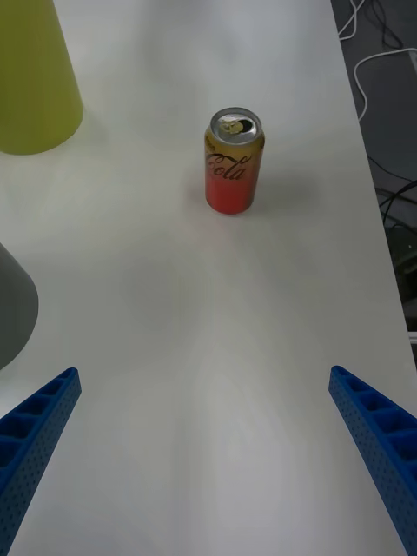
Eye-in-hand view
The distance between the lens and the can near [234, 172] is 36 cm.
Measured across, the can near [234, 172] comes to 6 cm.
